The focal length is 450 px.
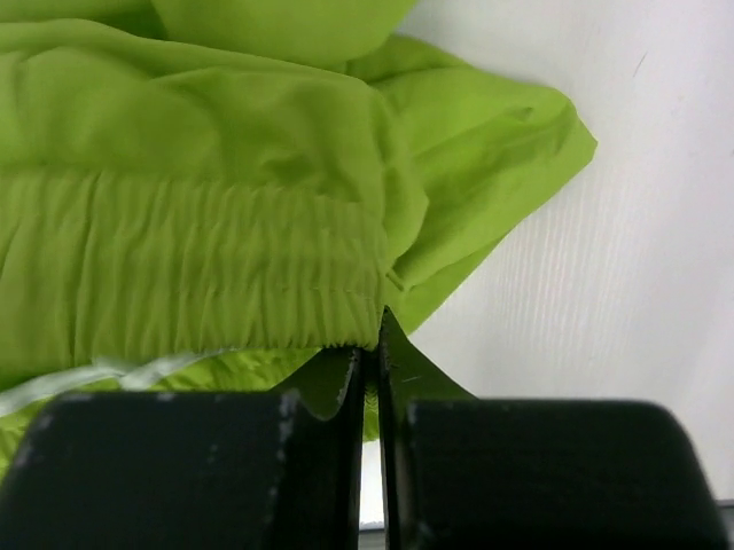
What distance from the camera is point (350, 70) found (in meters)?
0.21

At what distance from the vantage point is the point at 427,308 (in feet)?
0.82

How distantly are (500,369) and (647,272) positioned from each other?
0.354 feet

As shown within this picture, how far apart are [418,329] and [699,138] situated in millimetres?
195

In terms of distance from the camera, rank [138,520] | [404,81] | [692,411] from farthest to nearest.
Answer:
1. [692,411]
2. [404,81]
3. [138,520]

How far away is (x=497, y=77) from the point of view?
0.731ft

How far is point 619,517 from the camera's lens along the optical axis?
0.096 ft

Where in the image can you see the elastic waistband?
[195, 269]

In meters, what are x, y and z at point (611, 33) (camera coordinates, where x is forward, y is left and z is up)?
(0.233, -0.126, 0.128)

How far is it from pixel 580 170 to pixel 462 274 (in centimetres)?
8.9

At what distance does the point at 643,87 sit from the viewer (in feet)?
0.80

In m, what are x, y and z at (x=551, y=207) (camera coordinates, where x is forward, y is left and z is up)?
(0.254, -0.102, 0.040)

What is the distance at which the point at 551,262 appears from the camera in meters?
0.26

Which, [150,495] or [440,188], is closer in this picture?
[150,495]

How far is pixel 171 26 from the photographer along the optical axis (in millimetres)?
183

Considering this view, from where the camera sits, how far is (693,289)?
0.28m

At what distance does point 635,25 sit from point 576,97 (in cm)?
4.7

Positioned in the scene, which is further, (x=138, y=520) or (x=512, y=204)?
(x=512, y=204)
